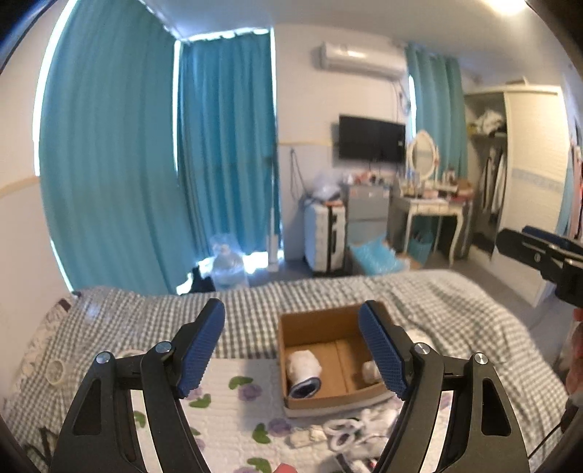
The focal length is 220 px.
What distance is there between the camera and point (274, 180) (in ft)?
6.738

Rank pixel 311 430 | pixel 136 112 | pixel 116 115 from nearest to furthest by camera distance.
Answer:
pixel 311 430 → pixel 116 115 → pixel 136 112

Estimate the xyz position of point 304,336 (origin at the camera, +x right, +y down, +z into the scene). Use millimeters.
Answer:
(32, 198, 453)

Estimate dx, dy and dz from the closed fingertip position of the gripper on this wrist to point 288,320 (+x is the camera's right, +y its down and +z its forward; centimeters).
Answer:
(-0.2, 11.5, 29.6)

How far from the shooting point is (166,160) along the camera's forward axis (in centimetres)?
155.8

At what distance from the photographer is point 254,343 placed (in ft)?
1.553

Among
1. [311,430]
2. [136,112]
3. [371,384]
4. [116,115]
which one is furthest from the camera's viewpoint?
[136,112]

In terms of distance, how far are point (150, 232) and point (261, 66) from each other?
1767 mm

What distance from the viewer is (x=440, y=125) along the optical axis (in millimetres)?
1774

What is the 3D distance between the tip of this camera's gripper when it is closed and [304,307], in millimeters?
453

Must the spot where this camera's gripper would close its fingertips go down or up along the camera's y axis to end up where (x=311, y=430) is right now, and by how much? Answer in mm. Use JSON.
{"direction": "down", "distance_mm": 271}

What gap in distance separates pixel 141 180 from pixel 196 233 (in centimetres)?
95.1

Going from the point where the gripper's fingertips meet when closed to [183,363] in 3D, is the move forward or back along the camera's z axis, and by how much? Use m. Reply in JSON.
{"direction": "back", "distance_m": 0.064}

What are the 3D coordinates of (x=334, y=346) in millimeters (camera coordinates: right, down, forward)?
(101, 229, 459)

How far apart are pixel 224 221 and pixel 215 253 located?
63.6 centimetres

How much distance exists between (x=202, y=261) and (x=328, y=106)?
1932 mm

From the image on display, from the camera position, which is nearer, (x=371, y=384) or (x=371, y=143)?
(x=371, y=384)

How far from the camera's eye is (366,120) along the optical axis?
1768 mm

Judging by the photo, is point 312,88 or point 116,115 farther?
point 312,88

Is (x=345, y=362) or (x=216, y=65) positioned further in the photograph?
(x=216, y=65)

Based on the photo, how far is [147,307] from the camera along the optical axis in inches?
22.45

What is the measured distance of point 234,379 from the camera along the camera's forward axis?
0.387 m

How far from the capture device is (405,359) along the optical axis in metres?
0.068

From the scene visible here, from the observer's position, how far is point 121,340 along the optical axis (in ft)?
1.400

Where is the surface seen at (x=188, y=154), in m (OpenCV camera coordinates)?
(-0.931, -0.830, 1.814)

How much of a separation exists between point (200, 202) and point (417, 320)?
2.016 metres

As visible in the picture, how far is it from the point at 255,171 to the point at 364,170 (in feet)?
3.416
